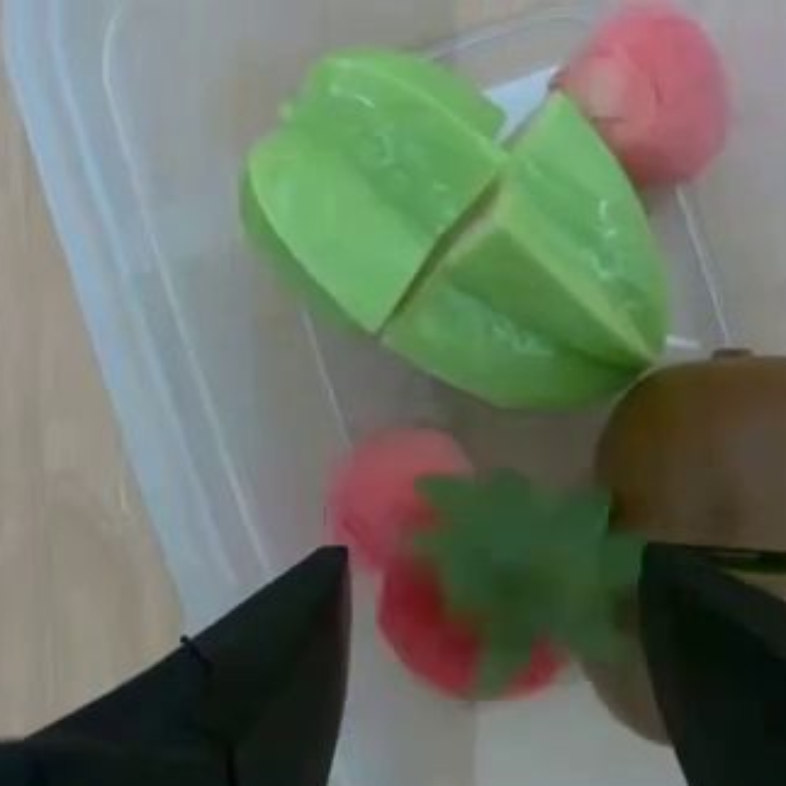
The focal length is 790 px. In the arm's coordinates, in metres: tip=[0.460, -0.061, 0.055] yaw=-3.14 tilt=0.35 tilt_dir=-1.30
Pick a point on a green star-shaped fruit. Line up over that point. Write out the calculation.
Green star-shaped fruit: at (451, 225)
Where the gripper would land: (492, 525)
Gap right in the picture ≈ -0.006 m
Gap up in the picture ≈ 0.051 m
Picture right, in the arm's axes = (cos(yaw), sin(yaw)) = (cos(-3.14), sin(-3.14)) = (-1.000, -0.002)
Picture up, in the arm's axes = (-sin(yaw), cos(yaw)) = (0.002, -1.000)
Move = gap right × picture right + gap up × picture up = -0.006 × (-1.000, -0.002) + 0.051 × (0.002, -1.000) = (0.006, -0.051) m
New position = tip + move = (0.460, -0.061) + (0.006, -0.051) = (0.466, -0.112) m
Distance to move = √(0.006² + (-0.051)²) = 0.051 m
Already lined up (within 0.02 m)? 0.051 ≥ 0.02, so no
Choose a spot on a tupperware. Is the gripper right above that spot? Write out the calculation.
Tupperware: at (122, 266)
Where the gripper would land: (492, 525)
Gap right in the picture ≈ -0.079 m
Gap up in the picture ≈ 0.055 m
Picture right, in the arm's axes = (cos(yaw), sin(yaw)) = (cos(-3.14), sin(-3.14)) = (-1.000, -0.002)
Picture up, in the arm's axes = (-sin(yaw), cos(yaw)) = (0.002, -1.000)
Move = gap right × picture right + gap up × picture up = -0.079 × (-1.000, -0.002) + 0.055 × (0.002, -1.000) = (0.079, -0.055) m
New position = tip + move = (0.460, -0.061) + (0.079, -0.055) = (0.539, -0.116) m
Distance to move = √(0.079² + (-0.055)²) = 0.096 m
Lined up (within 0.02 m)? 0.096 ≥ 0.02, so no
